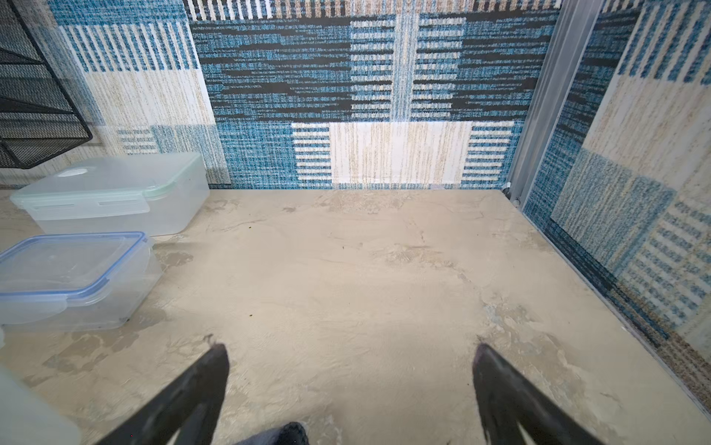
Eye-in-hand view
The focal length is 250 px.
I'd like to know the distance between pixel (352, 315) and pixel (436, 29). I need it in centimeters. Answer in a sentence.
From pixel (352, 315) to pixel (436, 29) it is 40.9cm.

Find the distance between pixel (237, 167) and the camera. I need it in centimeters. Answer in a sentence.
Measured from the camera, pixel (237, 167) is 51.4cm away.

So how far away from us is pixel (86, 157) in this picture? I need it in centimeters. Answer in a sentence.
In this image, the depth of pixel (86, 157) is roughly 51.5cm.

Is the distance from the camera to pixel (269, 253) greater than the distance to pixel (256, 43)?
nope

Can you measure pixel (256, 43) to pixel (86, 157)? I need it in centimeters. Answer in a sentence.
From pixel (256, 43) to pixel (86, 157) it is 43.3cm.

